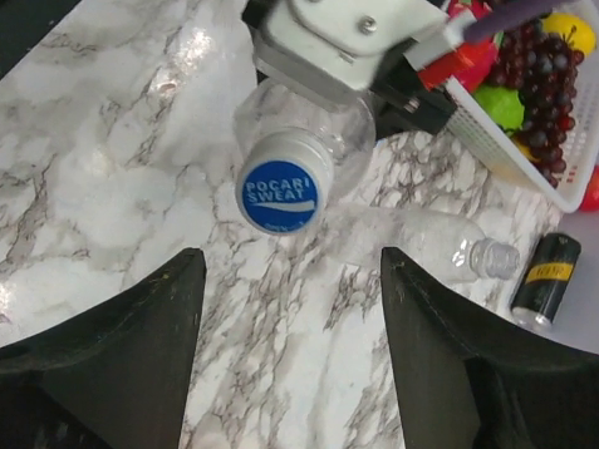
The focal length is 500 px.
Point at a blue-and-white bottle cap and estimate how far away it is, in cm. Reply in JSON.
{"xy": [286, 173], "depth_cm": 15.2}
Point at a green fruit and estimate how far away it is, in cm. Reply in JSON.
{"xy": [499, 102], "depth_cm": 56.9}
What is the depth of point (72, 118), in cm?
37.9
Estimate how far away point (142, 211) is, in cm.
41.3
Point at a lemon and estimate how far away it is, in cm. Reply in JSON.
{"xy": [577, 33], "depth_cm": 61.7}
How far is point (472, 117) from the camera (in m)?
0.544
